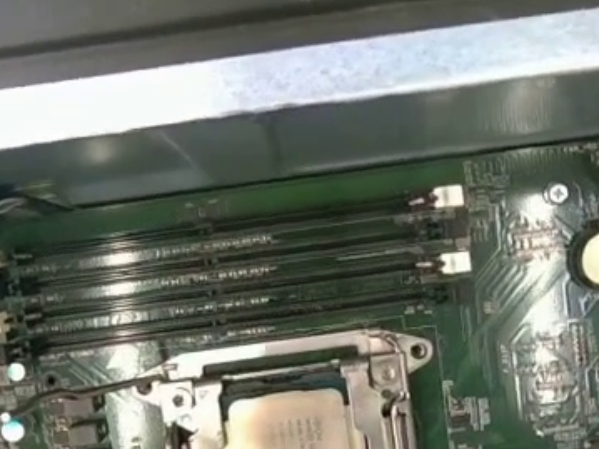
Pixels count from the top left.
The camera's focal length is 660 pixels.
If I'm looking through this camera, how far away is the spot at pixel (266, 211)? In centimetres, please. Just the number. 22.6
Which is farther out, the spot at pixel (27, 136) or the spot at pixel (252, 428)? spot at pixel (252, 428)
Next, the distance between the spot at pixel (5, 416) and the spot at pixel (266, 211). In centimetres, please. Just the number. 11.6
In this image, is the spot at pixel (274, 329) over 60 cm away from the camera? (yes/no) no
How far does the spot at pixel (459, 361) lie from the point of view of this shot? In centimetres, please. Just the number. 22.6
